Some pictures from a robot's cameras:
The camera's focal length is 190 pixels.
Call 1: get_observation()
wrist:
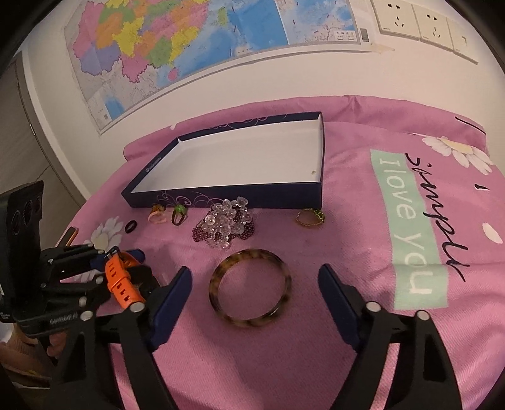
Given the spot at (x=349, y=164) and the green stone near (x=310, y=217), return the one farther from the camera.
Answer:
the spot at (x=349, y=164)
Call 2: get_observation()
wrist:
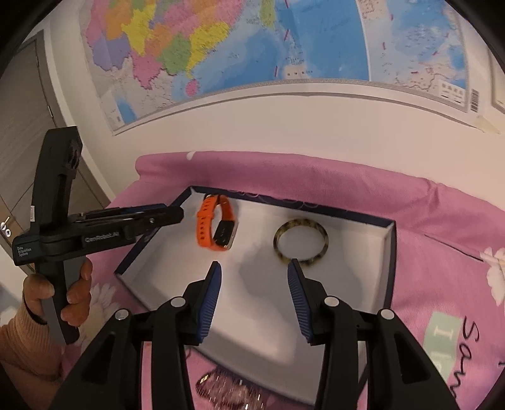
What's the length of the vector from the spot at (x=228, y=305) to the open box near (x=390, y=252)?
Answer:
around 6.8 in
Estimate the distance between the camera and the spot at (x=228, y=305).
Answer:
around 7.1 in
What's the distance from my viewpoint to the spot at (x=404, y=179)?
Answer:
around 7.6 in
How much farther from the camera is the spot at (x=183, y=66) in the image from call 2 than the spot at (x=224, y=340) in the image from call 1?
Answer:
5.0 in
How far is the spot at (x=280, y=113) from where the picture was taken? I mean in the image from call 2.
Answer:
around 9.6 in
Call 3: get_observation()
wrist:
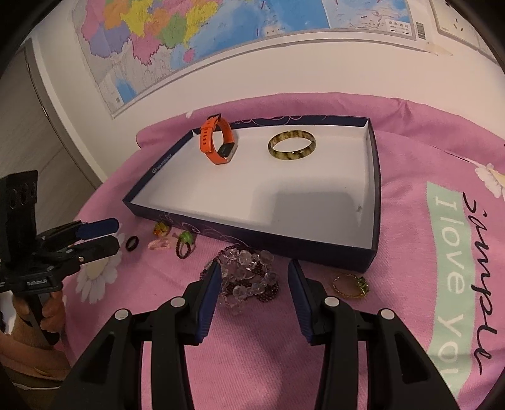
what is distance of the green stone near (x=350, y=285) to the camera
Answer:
around 4.5 in
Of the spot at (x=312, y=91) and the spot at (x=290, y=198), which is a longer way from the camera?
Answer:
the spot at (x=312, y=91)
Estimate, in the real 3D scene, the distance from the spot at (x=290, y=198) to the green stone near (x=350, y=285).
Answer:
around 3.9 in
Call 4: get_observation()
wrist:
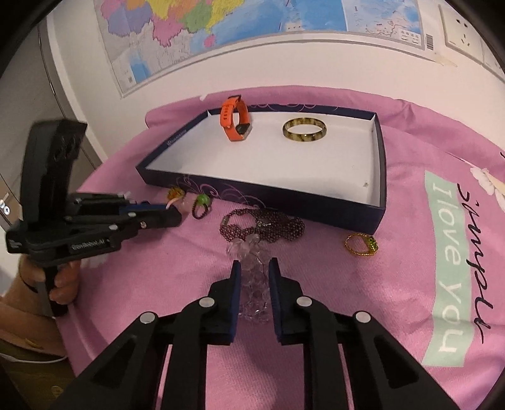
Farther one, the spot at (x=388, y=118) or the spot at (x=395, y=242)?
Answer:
the spot at (x=388, y=118)
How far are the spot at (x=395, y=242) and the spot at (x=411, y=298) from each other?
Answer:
around 1.8 in
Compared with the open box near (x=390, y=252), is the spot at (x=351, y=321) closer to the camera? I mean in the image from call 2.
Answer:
yes
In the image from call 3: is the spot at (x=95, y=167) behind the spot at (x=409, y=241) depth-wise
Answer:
yes
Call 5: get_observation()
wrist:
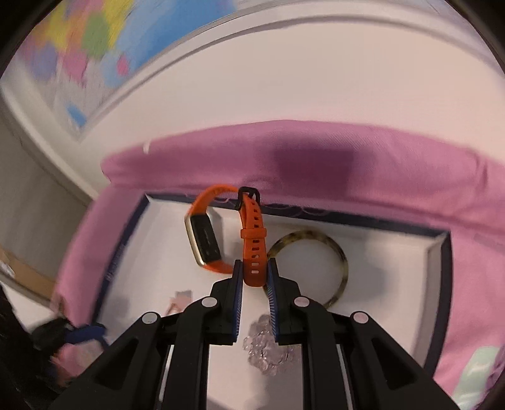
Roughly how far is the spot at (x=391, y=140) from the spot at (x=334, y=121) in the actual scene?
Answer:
around 2.2 in
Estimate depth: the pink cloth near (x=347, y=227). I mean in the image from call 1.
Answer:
around 5.9 in
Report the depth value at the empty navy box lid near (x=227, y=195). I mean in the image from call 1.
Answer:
around 7.6 in
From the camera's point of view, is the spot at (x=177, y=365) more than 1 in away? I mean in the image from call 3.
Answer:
yes
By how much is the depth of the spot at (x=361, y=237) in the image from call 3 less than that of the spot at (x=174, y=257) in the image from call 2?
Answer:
4.2 in
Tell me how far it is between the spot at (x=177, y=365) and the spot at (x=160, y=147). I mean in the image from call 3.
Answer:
around 19.6 in
